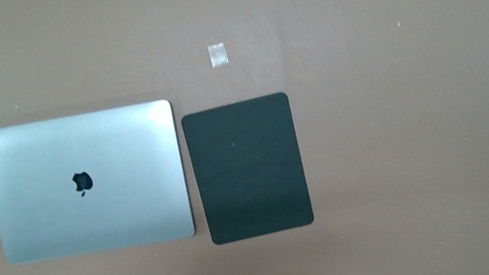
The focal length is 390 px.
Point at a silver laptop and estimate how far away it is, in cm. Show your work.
Pixel: (90, 182)
Endpoints: (72, 116), (96, 250)
Size in the image = √((96 − 72)² + (250 − 116)²) = 136 px
Physical size ≈ 20.8 cm
Distance from the camera = focal length × physical size / size in the image = 390 × 20.8 / 136 = 59.6 cm
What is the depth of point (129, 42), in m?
0.559
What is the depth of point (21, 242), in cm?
60.1
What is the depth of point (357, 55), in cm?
55.8
